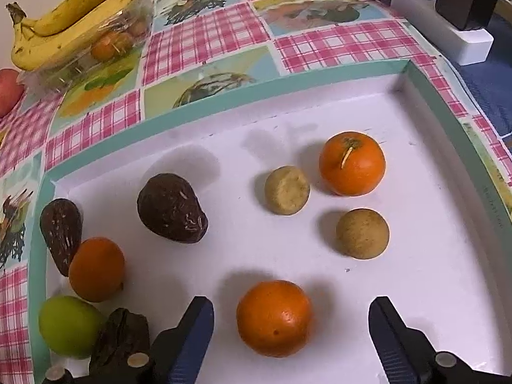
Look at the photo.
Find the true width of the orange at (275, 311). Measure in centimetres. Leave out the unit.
3.3
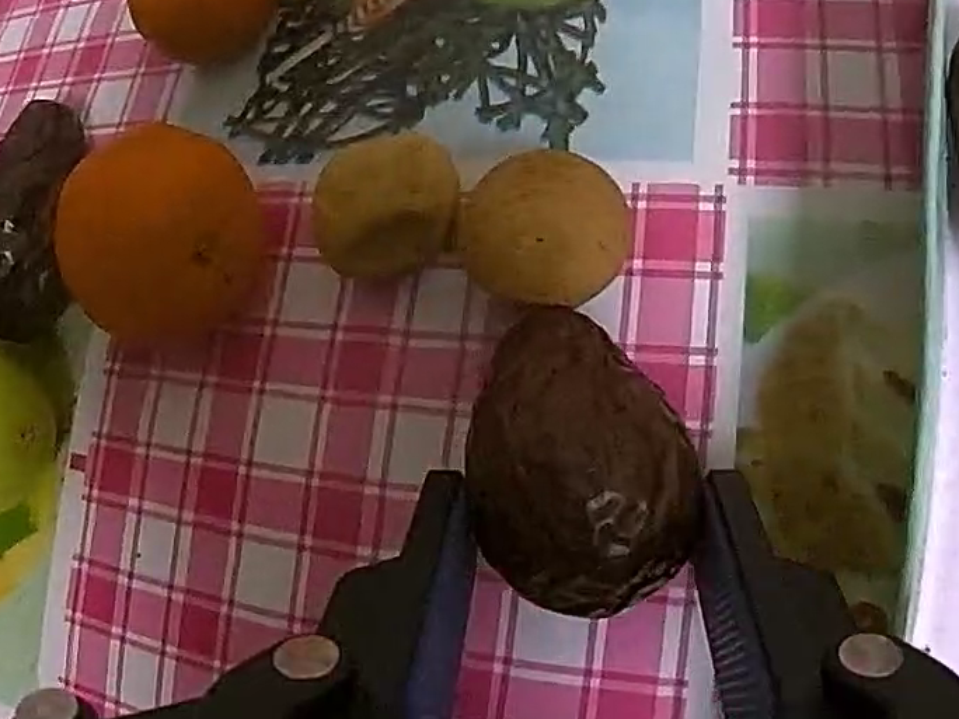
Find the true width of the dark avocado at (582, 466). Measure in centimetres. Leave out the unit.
3.7
